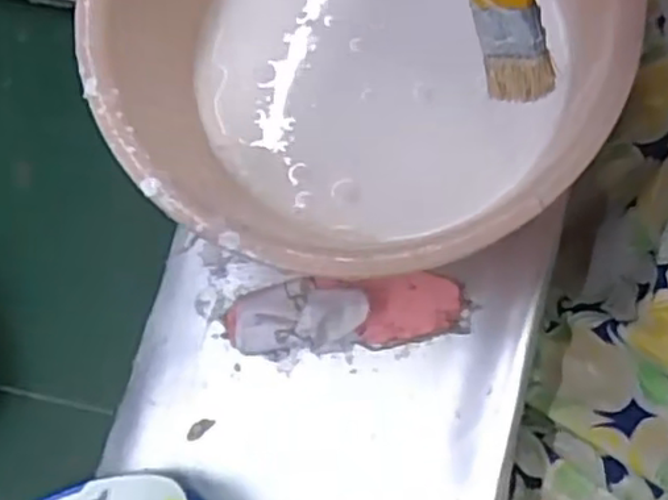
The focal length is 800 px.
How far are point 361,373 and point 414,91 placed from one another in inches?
7.44

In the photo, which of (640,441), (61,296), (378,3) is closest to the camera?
(640,441)

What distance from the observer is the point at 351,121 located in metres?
0.536

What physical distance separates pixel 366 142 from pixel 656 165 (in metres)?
0.210

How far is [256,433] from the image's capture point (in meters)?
0.540

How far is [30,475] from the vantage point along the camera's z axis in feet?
1.951

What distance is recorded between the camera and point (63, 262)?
24.71 inches

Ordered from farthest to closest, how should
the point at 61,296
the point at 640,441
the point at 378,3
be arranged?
the point at 61,296, the point at 378,3, the point at 640,441

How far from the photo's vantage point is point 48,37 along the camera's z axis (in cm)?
64.0

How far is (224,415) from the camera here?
54.4 centimetres

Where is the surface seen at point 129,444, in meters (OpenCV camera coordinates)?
(-0.125, 0.122, 0.552)

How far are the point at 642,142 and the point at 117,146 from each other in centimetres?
34.6

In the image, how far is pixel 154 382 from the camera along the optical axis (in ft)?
1.825

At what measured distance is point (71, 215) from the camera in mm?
636

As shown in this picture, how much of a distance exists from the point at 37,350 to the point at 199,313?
130 millimetres

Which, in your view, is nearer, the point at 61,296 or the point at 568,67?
the point at 568,67

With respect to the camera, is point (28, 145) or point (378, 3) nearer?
point (378, 3)

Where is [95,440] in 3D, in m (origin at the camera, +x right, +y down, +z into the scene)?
(-0.156, 0.127, 0.591)

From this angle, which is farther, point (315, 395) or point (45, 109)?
point (45, 109)

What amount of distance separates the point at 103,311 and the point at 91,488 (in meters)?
0.130

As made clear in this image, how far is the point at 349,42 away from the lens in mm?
538

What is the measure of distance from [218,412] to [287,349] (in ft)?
0.194

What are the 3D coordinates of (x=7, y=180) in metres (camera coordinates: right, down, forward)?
(-0.232, -0.052, 0.635)
